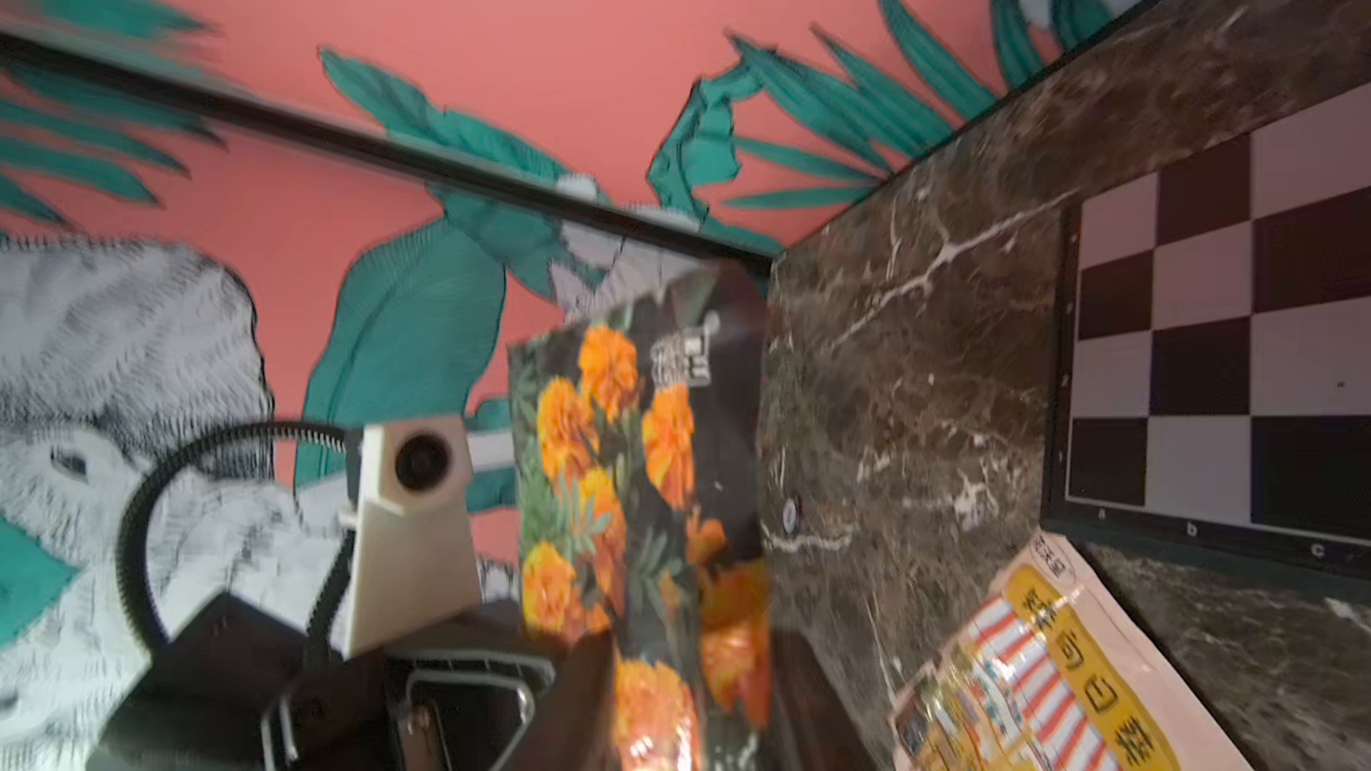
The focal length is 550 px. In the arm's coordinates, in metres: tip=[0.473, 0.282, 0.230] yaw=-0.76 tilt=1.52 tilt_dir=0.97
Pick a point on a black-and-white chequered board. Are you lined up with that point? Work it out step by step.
Black-and-white chequered board: at (1267, 359)
Going straight down, the gripper lands: right of the picture
Gap right in the picture: about 0.048 m (measured parallel to the ground, though from here the point appears left of the landing spot)
Gap up in the picture: about 0.091 m
Picture right, in the arm's axes = (cos(yaw), sin(yaw)) = (cos(-0.76), sin(-0.76)) = (0.725, -0.689)
Picture up, in the arm's axes = (-sin(yaw), cos(yaw)) = (0.689, 0.725)
Move = gap right * picture right + gap up * picture up = 0.048 * (0.725, -0.689) + 0.091 * (0.689, 0.725) = (0.097, 0.033) m
Goal = tip + move = (0.473, 0.282) + (0.097, 0.033) = (0.570, 0.315) m
Distance to move = sqrt(0.097^2 + 0.033^2) = 0.102 m
Lined up (within 0.02 m)? 0.102 >= 0.02, so no
